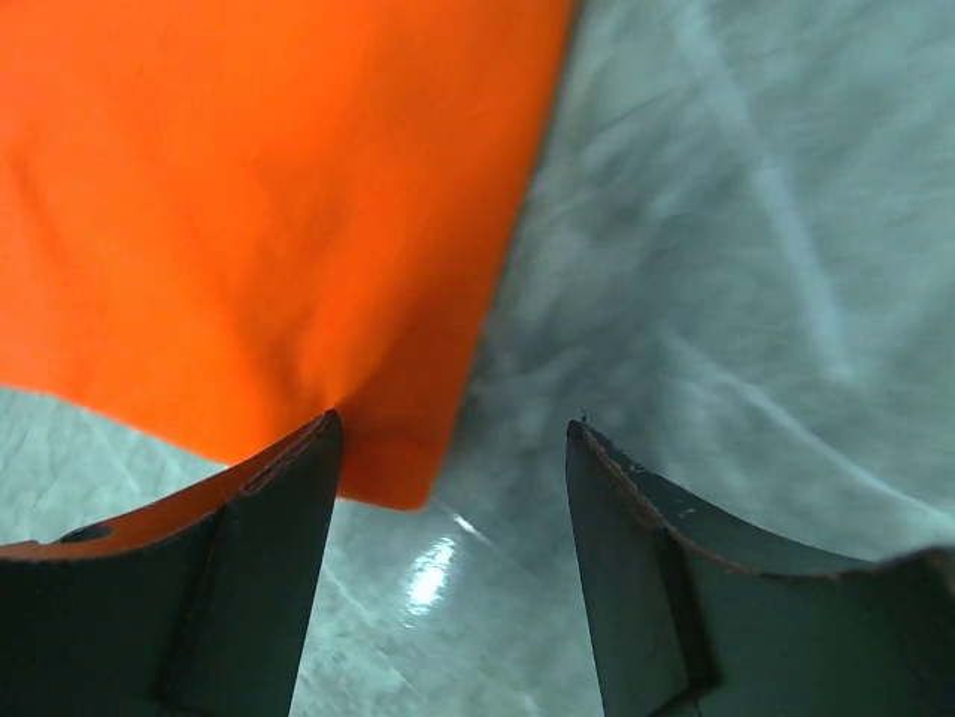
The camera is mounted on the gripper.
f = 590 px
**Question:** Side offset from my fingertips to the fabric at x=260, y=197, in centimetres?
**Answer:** I'd say 5.0 centimetres to the left.

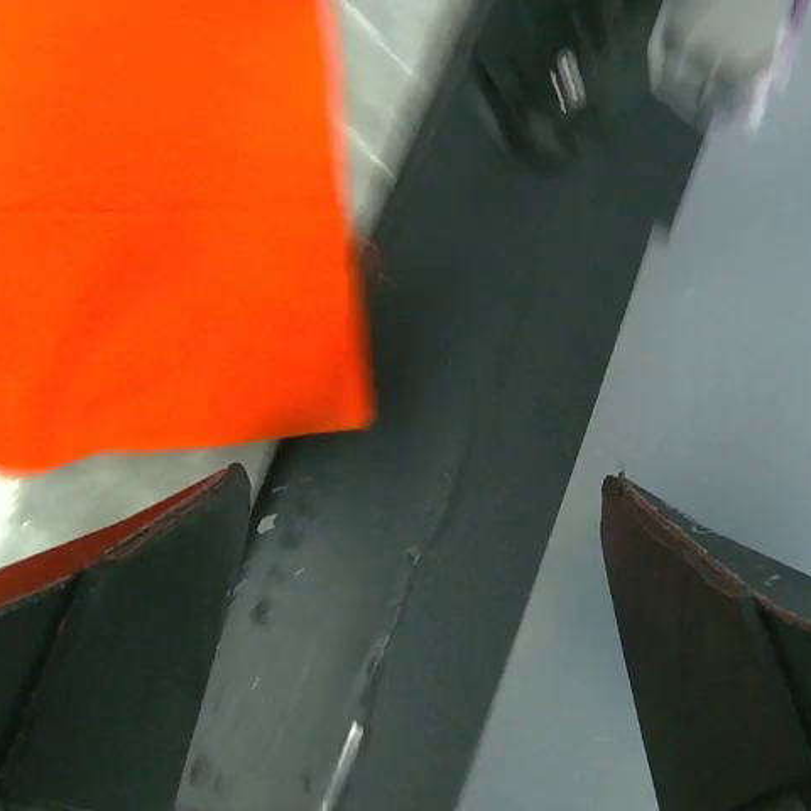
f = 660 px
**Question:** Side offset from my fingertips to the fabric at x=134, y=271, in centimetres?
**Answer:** I'd say 10.3 centimetres to the left.

